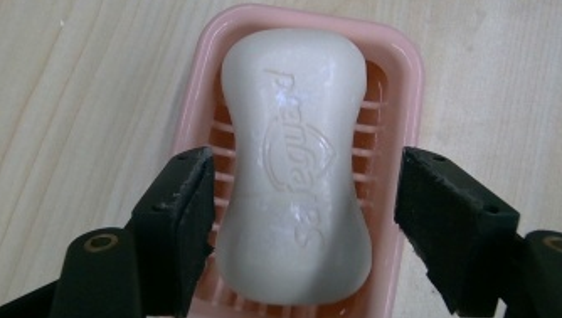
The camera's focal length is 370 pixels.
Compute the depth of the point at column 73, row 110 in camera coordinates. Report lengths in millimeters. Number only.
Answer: 166
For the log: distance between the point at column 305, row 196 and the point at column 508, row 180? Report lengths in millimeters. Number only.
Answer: 102
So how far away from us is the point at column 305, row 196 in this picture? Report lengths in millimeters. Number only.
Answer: 112
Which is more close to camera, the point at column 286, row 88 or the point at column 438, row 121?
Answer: point at column 286, row 88
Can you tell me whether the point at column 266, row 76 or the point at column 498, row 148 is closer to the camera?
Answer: point at column 266, row 76
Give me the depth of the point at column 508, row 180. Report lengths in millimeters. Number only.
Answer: 159
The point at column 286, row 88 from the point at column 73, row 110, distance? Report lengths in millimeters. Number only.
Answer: 110
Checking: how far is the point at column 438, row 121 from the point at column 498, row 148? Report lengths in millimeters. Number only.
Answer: 28
